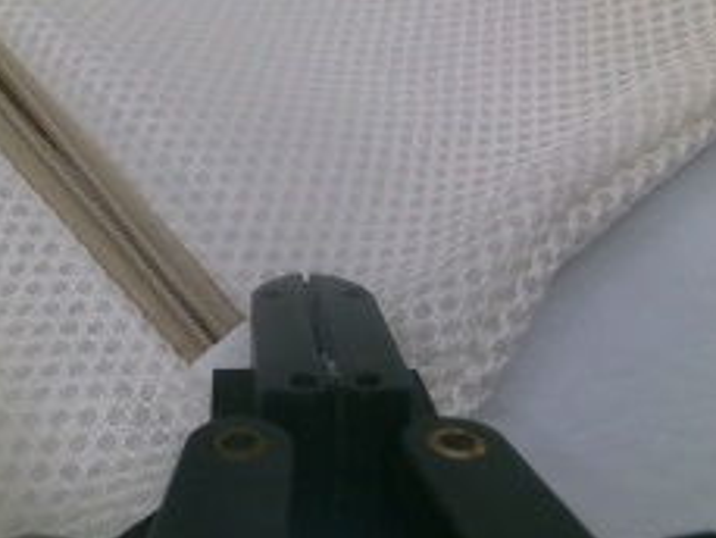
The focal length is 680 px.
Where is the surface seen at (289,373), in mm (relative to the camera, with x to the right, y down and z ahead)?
(-8, 12, 74)

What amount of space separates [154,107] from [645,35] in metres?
0.10

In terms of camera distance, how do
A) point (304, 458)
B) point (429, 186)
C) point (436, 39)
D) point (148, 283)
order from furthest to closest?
point (436, 39), point (429, 186), point (148, 283), point (304, 458)

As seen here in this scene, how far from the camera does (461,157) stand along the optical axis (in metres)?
0.12

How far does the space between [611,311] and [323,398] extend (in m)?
0.08

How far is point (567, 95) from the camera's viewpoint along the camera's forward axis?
141 millimetres

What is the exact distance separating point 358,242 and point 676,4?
0.328ft

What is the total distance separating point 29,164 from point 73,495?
0.06 m

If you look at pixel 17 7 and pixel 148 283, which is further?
pixel 17 7

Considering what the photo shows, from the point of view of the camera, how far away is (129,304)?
93 mm

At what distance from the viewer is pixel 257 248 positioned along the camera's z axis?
0.10 m

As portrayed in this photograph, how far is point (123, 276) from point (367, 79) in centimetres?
7.0

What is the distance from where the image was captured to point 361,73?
0.14 meters

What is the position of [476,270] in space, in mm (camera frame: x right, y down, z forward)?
(17, 0, 102)

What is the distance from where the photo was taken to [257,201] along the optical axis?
0.369ft

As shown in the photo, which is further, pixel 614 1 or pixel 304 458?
pixel 614 1

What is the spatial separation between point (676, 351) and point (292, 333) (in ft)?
0.26

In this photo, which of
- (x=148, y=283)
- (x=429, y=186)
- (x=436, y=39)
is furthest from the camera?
(x=436, y=39)

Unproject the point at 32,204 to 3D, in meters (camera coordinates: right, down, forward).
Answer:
(-0.050, -0.010, 0.099)

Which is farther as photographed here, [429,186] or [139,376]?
[429,186]

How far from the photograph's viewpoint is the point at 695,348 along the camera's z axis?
129 mm

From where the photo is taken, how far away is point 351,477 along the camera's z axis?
0.245 feet

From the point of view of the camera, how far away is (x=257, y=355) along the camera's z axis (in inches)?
3.04
